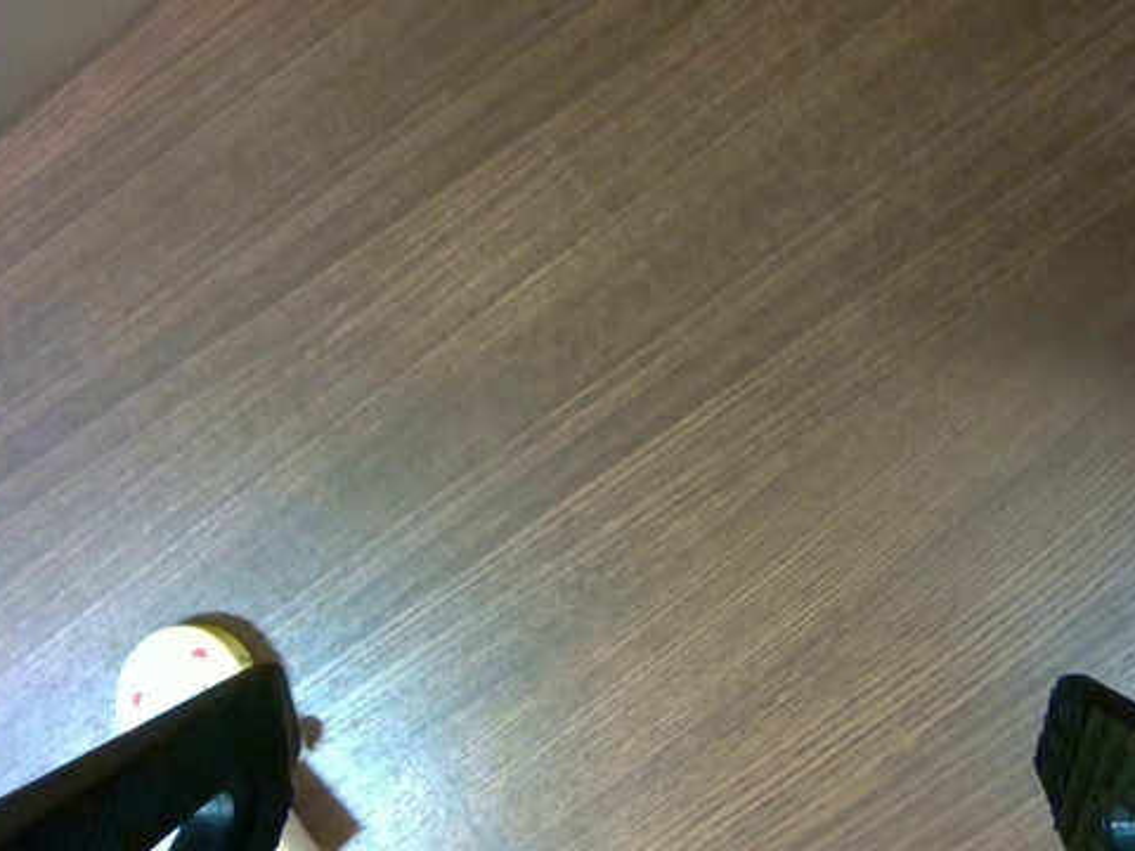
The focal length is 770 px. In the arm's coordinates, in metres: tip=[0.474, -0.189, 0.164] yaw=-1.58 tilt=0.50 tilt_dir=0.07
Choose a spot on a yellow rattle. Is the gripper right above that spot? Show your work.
Yellow rattle: at (180, 674)
Going straight down, the gripper lands at: (704, 558)
Gap right in the image ≈ -0.187 m
Gap up in the image ≈ -0.045 m
Image right, in the arm's axes = (cos(yaw), sin(yaw)) = (cos(-1.58), sin(-1.58)) = (-0.009, -1.000)
Image up, in the arm's axes = (-sin(yaw), cos(yaw)) = (1.000, -0.009)
Move = gap right × image right + gap up × image up = -0.187 × (-0.009, -1.000) + (-0.045) × (1.000, -0.009) = (-0.043, 0.187) m
Target = tip + move = (0.474, -0.189) + (-0.043, 0.187) = (0.431, -0.002) m
Length of the move = √((-0.043)² + 0.187²) = 0.192 m
Lined up (within 0.02 m)? 0.192 ≥ 0.02, so no
